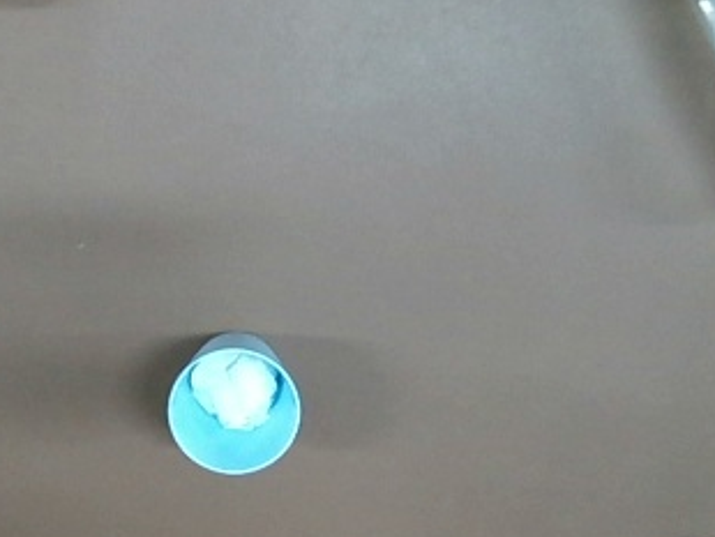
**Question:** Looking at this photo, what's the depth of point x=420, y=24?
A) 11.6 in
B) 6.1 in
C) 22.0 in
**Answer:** C

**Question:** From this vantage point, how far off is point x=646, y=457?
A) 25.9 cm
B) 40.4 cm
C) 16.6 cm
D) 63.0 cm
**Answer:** D

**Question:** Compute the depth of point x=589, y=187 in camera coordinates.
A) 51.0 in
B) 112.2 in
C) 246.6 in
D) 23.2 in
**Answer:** D

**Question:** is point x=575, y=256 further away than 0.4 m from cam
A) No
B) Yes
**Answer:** B

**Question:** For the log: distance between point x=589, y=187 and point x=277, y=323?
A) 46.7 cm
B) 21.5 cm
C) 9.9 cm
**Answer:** B

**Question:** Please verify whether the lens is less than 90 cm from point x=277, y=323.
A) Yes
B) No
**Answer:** A

